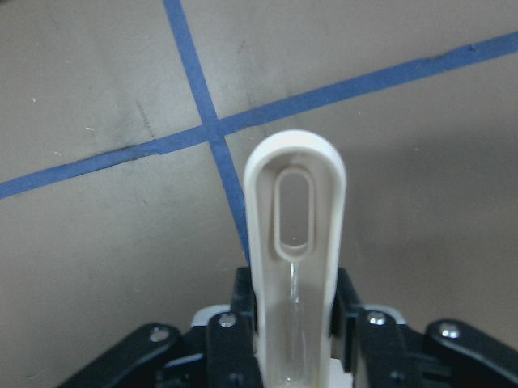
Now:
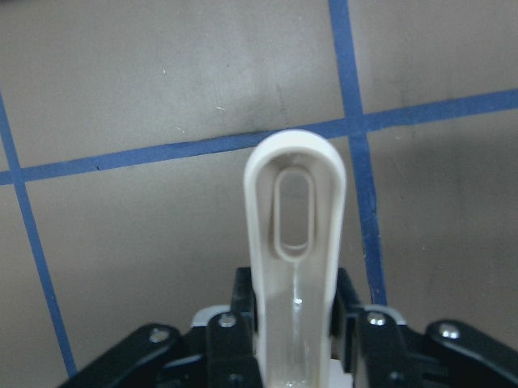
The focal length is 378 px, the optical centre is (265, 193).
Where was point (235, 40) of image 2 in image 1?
[92, 64]
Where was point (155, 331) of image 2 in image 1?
on the gripper
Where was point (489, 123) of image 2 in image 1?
[328, 114]
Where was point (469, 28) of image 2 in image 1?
[294, 30]
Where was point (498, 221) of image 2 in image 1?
[354, 204]
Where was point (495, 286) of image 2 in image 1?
[363, 266]
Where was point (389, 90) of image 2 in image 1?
[236, 95]
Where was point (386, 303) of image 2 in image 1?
hidden
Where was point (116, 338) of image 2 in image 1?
[32, 363]
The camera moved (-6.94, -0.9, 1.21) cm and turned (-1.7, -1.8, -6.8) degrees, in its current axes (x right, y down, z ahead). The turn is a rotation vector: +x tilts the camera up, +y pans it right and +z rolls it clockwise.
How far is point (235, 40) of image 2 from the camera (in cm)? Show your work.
In image 1: (92, 64)
Lens distortion: small
With the camera's turn undone = (92, 64) rotated by (1.7, 1.8, 6.8) degrees = (121, 34)
Shift in x = 121 - 235 = -114 px
Pixels from centre = 121 - 265 = -144 px
Depth = (focal length * move right - pixels from centre * move ahead) / shift = (378 * (-6.94) - (-144) * 1.21) / (-114) = (-2623.32 - (-174.24)) / (-114) = -2449.08 / (-114) = 21.5 cm
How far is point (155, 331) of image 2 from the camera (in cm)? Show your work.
In image 1: it moves with the camera, so can't triangulate
Depth: about 10.3 cm
